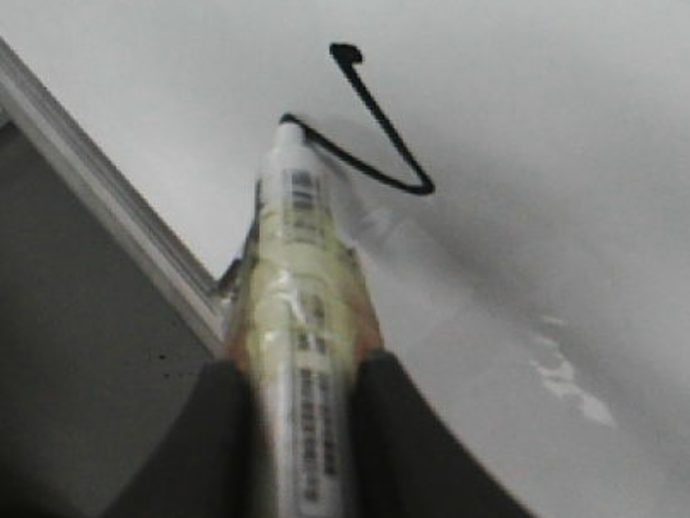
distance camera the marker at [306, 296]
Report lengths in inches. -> 4.9 inches
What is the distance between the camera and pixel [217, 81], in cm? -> 19.3 centimeters
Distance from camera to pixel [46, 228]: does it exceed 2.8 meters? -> No
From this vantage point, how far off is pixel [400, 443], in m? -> 0.091 meters
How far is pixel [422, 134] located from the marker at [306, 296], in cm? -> 5.0 centimeters
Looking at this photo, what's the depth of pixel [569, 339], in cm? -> 15.7 centimeters
